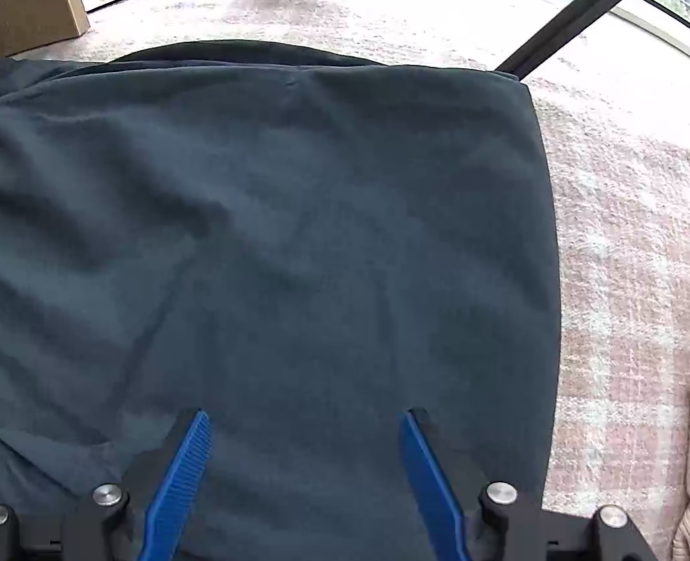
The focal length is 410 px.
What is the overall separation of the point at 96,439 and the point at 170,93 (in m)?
0.170

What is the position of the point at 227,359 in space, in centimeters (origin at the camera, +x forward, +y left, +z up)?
(15.0, 4.5, -3.0)

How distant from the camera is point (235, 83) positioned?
183 mm

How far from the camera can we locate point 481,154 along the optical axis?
0.177 metres

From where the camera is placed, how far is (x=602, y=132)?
20.4 centimetres

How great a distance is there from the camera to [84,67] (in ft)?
0.609

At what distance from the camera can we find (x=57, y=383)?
14.2 centimetres

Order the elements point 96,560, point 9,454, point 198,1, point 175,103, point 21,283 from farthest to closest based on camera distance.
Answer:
1. point 198,1
2. point 175,103
3. point 21,283
4. point 9,454
5. point 96,560

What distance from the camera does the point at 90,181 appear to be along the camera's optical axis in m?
0.168

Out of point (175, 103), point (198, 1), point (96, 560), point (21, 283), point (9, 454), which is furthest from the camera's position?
point (198, 1)

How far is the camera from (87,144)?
0.563ft

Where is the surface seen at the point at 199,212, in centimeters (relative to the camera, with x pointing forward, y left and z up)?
(16.6, 6.2, 3.0)

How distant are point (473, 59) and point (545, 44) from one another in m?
0.049

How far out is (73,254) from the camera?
0.160 m

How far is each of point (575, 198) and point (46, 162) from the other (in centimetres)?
27.6

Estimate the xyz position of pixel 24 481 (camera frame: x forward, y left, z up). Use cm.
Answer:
(12.3, 14.1, -8.8)

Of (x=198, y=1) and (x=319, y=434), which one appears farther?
(x=198, y=1)

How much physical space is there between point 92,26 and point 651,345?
0.439 meters

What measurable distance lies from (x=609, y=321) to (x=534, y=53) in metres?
0.150

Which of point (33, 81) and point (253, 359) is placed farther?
point (33, 81)

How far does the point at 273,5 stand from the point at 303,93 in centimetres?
12.0

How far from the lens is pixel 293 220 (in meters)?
0.169
